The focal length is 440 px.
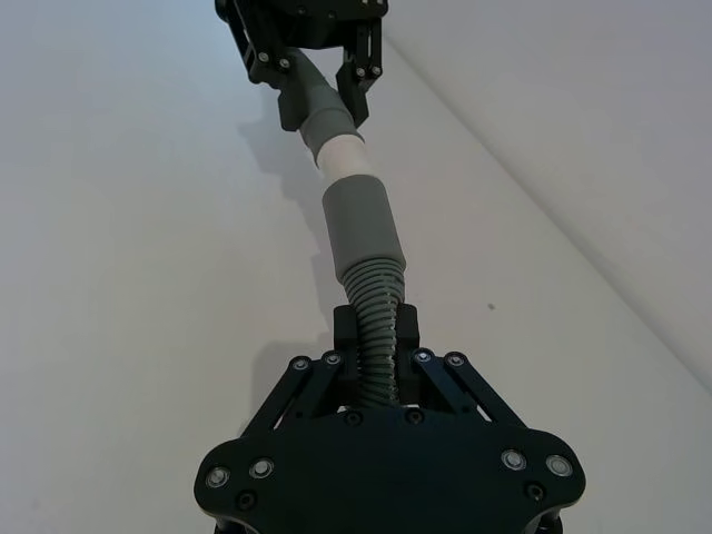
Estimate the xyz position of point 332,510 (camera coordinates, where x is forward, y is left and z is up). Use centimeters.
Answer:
(9.9, 0.6, -5.6)

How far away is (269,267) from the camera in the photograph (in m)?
0.325

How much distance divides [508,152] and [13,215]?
1.718 feet

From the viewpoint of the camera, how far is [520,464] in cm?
10.9

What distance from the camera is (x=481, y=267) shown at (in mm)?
413

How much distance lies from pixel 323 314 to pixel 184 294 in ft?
0.314

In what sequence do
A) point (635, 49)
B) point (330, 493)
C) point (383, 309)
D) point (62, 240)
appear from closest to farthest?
point (330, 493), point (383, 309), point (62, 240), point (635, 49)

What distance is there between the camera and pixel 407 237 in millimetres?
409

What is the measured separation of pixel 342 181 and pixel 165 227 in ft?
0.615

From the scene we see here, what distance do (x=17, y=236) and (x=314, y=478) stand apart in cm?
28.2

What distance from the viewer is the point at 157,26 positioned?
468 mm

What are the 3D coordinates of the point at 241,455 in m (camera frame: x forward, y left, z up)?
(0.110, 0.029, -0.048)

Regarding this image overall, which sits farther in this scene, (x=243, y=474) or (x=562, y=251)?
(x=562, y=251)

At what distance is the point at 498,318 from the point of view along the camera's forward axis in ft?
1.249

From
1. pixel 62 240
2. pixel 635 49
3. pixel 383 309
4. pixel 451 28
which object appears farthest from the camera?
pixel 451 28

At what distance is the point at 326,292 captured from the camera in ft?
1.072

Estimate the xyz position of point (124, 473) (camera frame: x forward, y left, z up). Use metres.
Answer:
(0.225, 0.122, -0.108)

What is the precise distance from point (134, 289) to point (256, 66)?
16.4 cm

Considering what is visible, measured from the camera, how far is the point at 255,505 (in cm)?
10.0

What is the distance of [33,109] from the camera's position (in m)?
0.349

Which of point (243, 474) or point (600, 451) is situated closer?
point (243, 474)

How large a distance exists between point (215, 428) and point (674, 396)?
388mm
